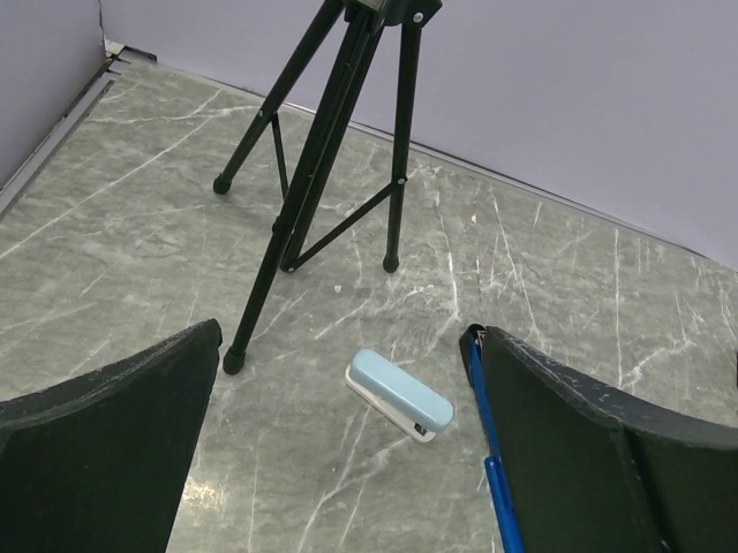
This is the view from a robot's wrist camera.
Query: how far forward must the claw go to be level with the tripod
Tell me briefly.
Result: Roughly 16 cm.
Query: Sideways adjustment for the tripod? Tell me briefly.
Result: About 4 cm left, I think.
